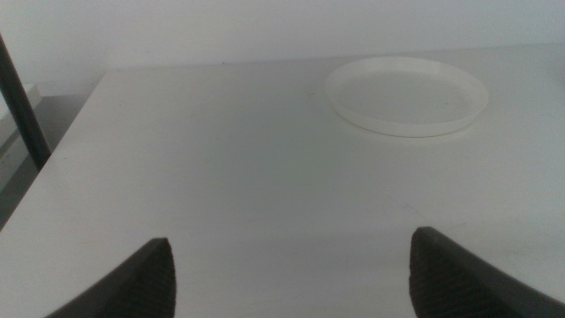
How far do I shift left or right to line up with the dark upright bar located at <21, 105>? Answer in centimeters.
Left: 25.4 cm

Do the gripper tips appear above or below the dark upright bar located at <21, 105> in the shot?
Below

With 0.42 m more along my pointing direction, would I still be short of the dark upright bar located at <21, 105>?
No

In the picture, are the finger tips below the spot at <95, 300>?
No

